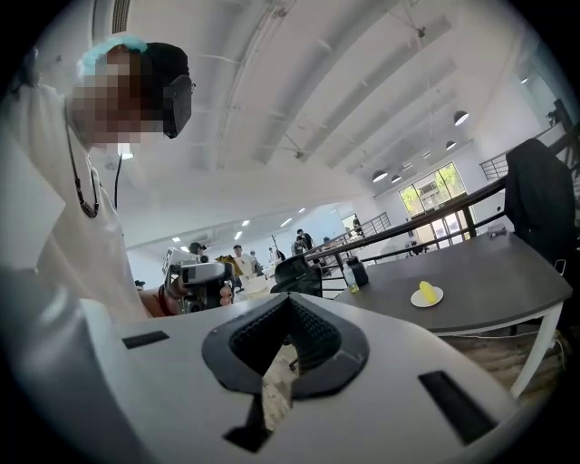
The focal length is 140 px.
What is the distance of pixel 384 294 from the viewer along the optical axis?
0.552 m

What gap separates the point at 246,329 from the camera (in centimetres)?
6.5

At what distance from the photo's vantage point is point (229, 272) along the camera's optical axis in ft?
0.642

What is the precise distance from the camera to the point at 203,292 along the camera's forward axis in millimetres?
199

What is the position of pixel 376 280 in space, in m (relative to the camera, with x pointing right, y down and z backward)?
(0.504, 0.298, -0.707)

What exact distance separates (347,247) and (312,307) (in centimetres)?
111.2

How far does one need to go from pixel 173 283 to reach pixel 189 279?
0.212 ft

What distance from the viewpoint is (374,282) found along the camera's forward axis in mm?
703

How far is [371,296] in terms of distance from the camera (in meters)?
0.598

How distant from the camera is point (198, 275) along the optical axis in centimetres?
18.5

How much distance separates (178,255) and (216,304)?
0.123 meters

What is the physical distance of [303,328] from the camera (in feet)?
0.284

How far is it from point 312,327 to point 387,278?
2.665ft

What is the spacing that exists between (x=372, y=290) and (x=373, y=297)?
0.071 metres

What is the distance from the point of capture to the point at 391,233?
752 millimetres

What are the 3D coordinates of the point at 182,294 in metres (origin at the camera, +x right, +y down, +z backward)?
(-0.194, 0.115, -0.195)

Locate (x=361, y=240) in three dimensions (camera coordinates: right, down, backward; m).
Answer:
(0.534, 0.081, -0.977)
